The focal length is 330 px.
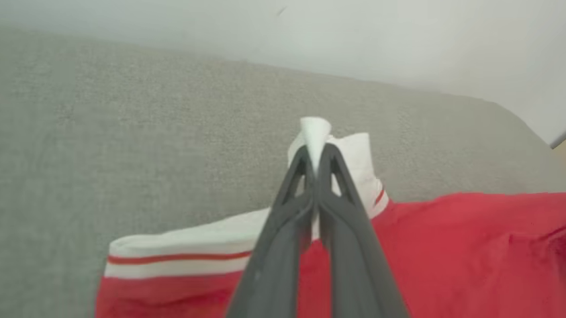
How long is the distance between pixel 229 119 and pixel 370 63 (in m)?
0.387

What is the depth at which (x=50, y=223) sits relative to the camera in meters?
0.175

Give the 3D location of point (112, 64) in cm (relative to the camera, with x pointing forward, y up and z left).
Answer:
(28.3, 8.0, 14.4)

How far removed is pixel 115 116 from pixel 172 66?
0.093m

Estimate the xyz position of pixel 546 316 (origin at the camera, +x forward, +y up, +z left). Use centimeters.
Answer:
(26.1, -13.7, -22.7)

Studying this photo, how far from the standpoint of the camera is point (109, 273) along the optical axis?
17.0cm

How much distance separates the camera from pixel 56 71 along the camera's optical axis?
25.5cm

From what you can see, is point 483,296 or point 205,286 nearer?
point 205,286

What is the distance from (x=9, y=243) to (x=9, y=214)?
0.017m

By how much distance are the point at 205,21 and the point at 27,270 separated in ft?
1.202

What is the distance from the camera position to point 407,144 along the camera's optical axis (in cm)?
36.2

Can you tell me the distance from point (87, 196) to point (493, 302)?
0.301m

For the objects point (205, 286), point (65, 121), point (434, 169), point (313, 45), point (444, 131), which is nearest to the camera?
point (205, 286)

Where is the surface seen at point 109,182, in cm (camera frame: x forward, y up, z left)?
(20.1, -1.4, 10.2)

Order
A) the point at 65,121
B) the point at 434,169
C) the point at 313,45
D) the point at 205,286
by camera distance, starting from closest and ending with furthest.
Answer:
the point at 205,286 < the point at 65,121 < the point at 434,169 < the point at 313,45

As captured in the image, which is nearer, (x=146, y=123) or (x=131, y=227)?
(x=131, y=227)

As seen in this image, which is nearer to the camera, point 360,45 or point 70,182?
point 70,182

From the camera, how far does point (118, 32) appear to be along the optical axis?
0.417 metres

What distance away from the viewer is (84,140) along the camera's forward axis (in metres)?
0.216

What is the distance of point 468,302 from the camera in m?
0.246

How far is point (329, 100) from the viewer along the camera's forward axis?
371mm

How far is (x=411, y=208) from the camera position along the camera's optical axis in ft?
0.937

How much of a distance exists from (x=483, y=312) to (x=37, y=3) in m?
0.532
